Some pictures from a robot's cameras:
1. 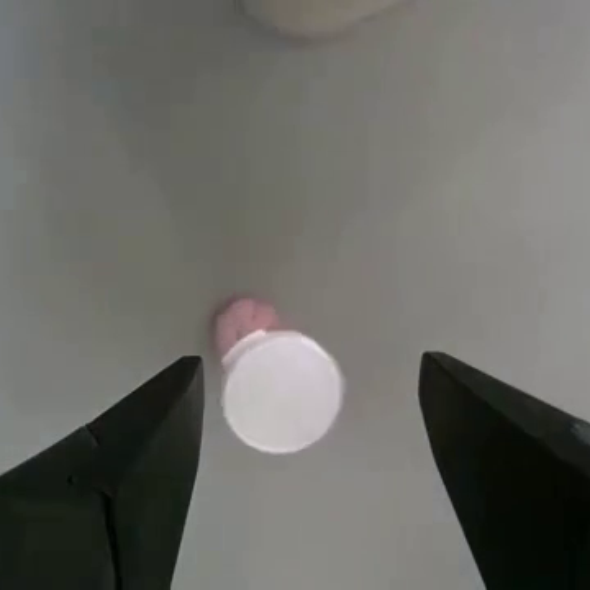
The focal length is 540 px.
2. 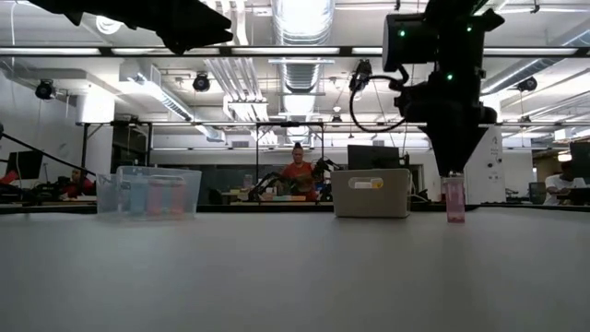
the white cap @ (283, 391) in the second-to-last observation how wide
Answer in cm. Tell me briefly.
Measured across, the white cap @ (283, 391) in the second-to-last observation comes to 2.7 cm.
